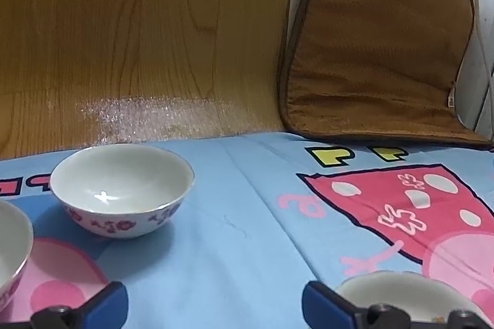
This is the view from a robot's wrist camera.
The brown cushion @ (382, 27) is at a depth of 443 mm.
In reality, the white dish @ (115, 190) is 86 mm wide.
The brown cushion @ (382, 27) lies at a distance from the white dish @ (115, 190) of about 420 mm.
